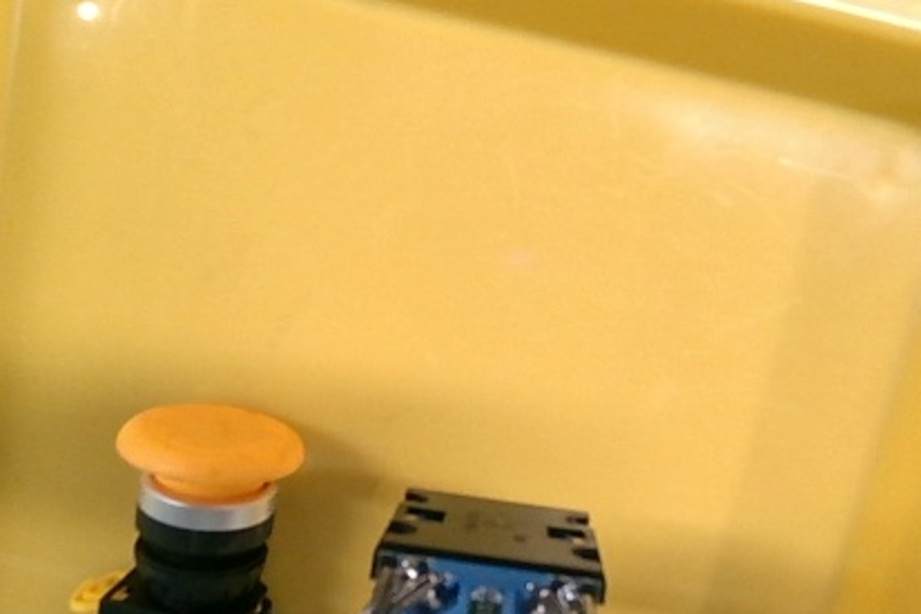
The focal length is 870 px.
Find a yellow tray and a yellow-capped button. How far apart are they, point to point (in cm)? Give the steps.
Yellow tray: at (701, 231), depth ≈ 20.2 cm
Yellow-capped button: at (210, 454), depth ≈ 18.2 cm
Gap across the image ≈ 11.9 cm
Depth gap = 20.2 - 18.2 = 2.0 cm
Total distance = sqrt(gap across the image^2 + depth gap^2) = sqrt(11.9^2 + 2.0^2) = 12.1 cm
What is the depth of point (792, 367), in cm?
20.7
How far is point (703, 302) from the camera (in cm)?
20.5
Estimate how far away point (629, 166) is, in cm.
20.0
